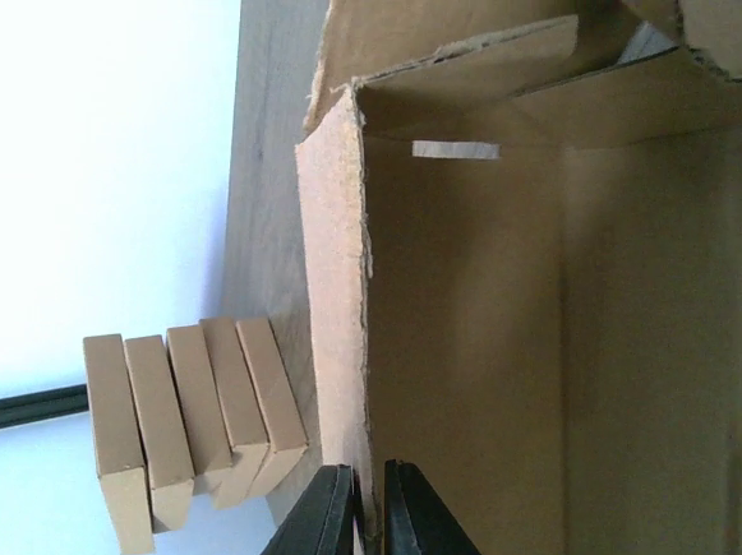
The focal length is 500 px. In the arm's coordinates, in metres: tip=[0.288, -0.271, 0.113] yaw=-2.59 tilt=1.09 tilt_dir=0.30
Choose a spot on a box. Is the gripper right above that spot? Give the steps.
Box: at (538, 313)
Spot straight below the gripper: (662, 398)
Gap right in the image ≈ -0.029 m
Gap up in the image ≈ 0.021 m
Image right, in the arm's axes = (cos(yaw), sin(yaw)) = (cos(-2.59), sin(-2.59)) = (-0.852, -0.524)
Image up, in the arm's axes = (-sin(yaw), cos(yaw)) = (0.524, -0.852)
Move = gap right × image right + gap up × image up = -0.029 × (-0.852, -0.524) + 0.021 × (0.524, -0.852) = (0.036, -0.003) m
Target = tip + move = (0.288, -0.271) + (0.036, -0.003) = (0.324, -0.274) m
Distance to move = √(0.036² + (-0.003)²) = 0.036 m
Lined up (within 0.02 m)? 0.036 ≥ 0.02, so no
